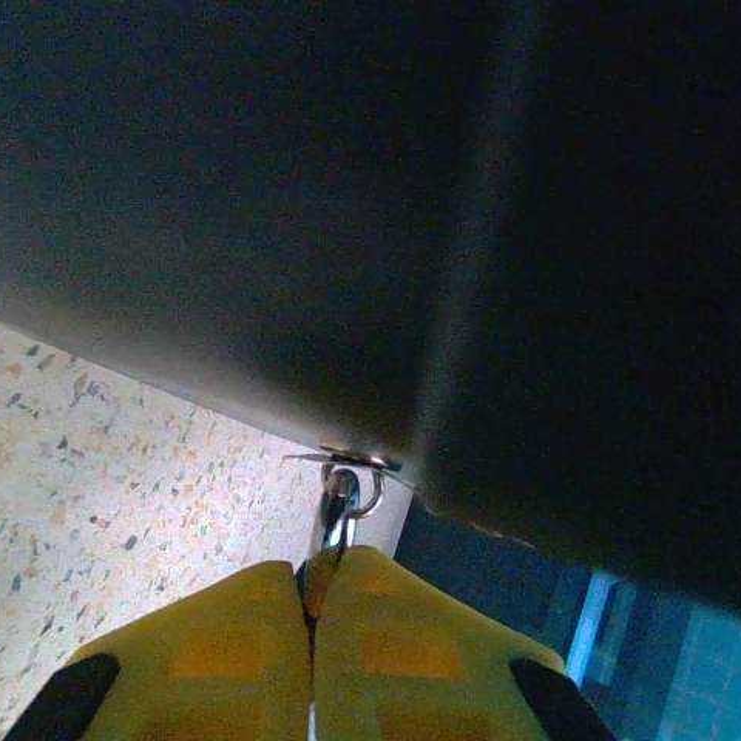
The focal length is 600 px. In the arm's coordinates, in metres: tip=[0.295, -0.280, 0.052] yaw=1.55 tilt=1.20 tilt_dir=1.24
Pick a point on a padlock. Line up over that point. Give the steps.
Padlock: pixel (341, 510)
Spot straight below the gripper: (89, 500)
Gap right in the picture: about 0.005 m
Gap up in the picture: about 0.017 m
Picture right, in the arm's axes = (cos(yaw), sin(yaw)) = (cos(1.55), sin(1.55)) = (0.021, 1.000)
Picture up, in the arm's axes = (-sin(yaw), cos(yaw)) = (-1.000, 0.021)
Move = gap right * picture right + gap up * picture up = 0.005 * (0.021, 1.000) + 0.017 * (-1.000, 0.021) = (-0.017, 0.005) m
Goal = tip + move = (0.295, -0.280) + (-0.017, 0.005) = (0.278, -0.275) m
Length of the move = sqrt((-0.017)^2 + 0.005^2) = 0.018 m
Lined up before the move (within 0.02 m)? 0.018 < 0.02, so yes
